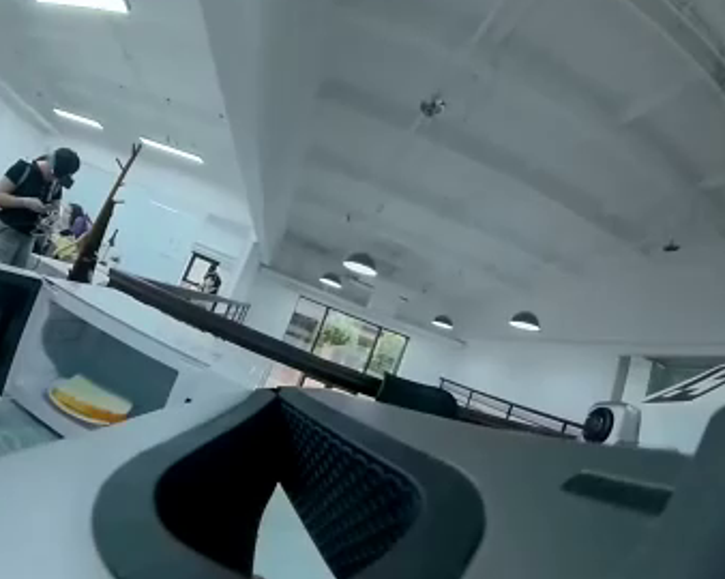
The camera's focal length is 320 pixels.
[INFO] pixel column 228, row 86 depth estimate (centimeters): 145.9
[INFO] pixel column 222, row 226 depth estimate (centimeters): 494.0
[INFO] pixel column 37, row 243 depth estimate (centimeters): 132.8
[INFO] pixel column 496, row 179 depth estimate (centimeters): 374.3
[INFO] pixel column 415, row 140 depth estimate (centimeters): 347.5
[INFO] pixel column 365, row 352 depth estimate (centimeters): 583.5
